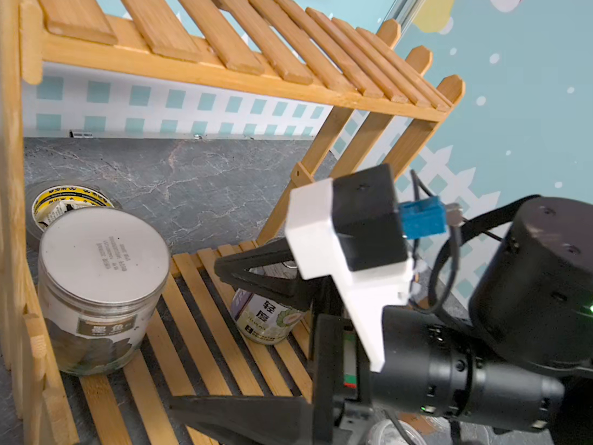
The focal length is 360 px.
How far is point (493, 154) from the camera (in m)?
0.66
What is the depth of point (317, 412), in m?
0.17
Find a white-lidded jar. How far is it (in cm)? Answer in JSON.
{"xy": [103, 264], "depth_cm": 24.5}
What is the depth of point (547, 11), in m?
0.57
